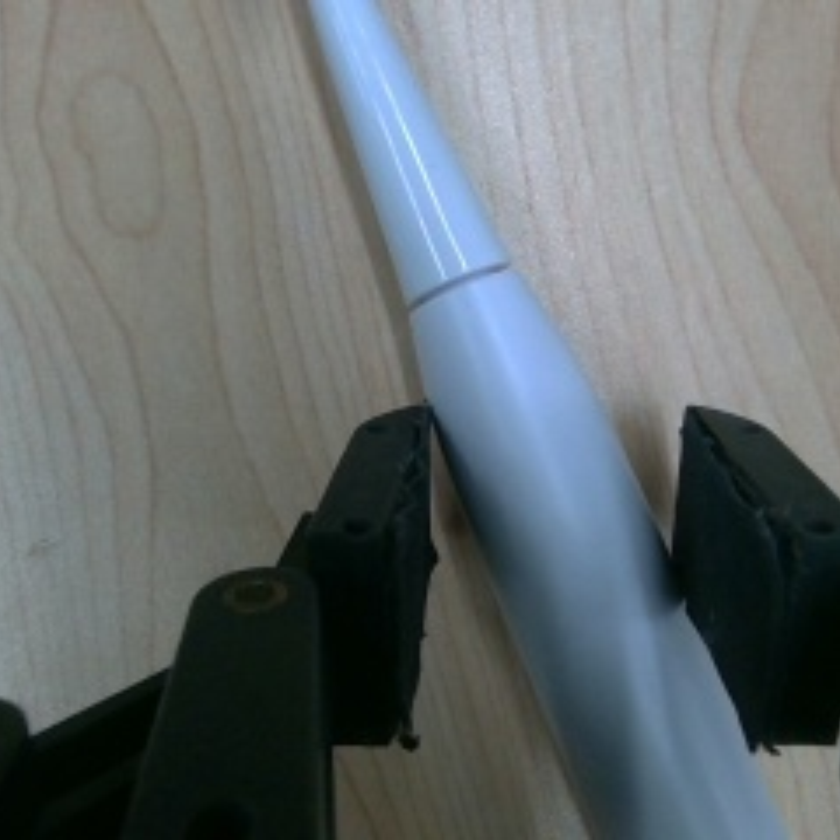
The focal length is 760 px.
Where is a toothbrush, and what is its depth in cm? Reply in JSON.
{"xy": [614, 656], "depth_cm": 8.9}
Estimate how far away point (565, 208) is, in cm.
11.8
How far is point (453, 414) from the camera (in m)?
0.094
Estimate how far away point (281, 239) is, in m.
0.116
